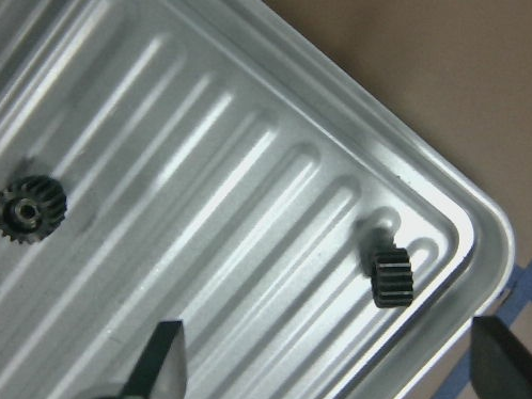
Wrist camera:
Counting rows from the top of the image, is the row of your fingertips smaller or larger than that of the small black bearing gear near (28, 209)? Larger.
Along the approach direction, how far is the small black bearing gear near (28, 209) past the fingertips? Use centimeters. 4.8 cm.
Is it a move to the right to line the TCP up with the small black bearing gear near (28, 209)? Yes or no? No.
